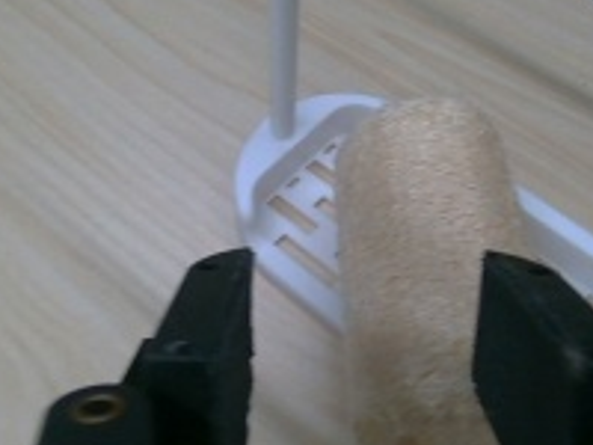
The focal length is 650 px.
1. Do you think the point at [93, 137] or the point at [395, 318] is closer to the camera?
Pretty sure it's the point at [395, 318].
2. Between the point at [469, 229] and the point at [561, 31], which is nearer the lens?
The point at [469, 229], by the look of it.
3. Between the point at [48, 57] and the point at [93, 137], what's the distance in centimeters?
About 4.1 cm apart.
